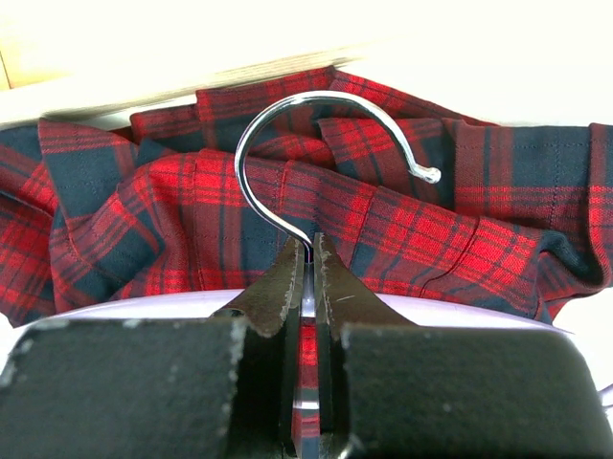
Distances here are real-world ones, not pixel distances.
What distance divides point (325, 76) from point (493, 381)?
24.2 cm

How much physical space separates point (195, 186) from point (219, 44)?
0.360 feet

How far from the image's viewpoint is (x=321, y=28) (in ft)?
0.82

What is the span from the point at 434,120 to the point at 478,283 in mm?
105

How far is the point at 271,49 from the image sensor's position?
10.19 inches

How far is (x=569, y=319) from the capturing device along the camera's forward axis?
25.6 centimetres

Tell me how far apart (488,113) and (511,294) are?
117 mm

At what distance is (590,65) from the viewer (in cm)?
22.9

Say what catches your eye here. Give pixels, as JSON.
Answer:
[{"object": "silver metal hook", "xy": [321, 94]}]

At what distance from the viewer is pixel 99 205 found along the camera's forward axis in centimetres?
26.1

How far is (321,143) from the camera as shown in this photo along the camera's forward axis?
9.84 inches

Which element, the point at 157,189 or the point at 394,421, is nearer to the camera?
the point at 394,421

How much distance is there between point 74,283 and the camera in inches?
10.26

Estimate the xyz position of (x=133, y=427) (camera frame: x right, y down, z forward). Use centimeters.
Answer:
(-1.6, 1.8, 3.4)

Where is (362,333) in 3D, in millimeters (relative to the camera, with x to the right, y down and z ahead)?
(5, 10, 36)

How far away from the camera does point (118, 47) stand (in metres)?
0.28

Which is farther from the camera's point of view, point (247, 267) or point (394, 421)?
point (247, 267)
